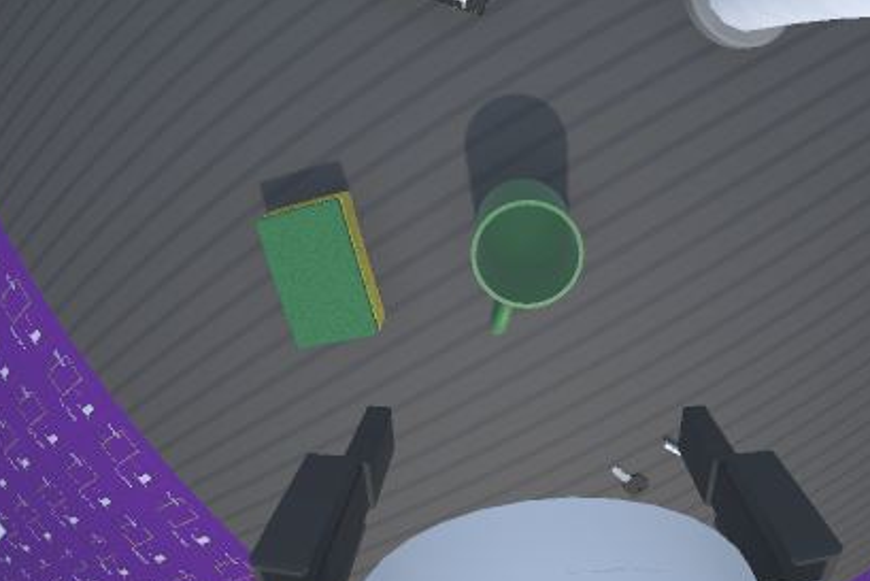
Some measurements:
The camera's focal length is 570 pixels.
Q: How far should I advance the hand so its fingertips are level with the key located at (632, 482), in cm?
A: 29 centimeters
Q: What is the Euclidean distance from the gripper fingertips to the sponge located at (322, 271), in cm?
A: 29 centimeters
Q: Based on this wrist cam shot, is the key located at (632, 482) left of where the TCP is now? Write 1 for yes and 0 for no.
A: 0
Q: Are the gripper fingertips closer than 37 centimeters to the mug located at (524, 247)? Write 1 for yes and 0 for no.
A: 1
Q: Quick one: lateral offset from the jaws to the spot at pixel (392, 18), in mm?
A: left by 98 millimeters
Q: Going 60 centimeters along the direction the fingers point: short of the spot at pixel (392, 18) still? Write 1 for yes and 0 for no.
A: 0
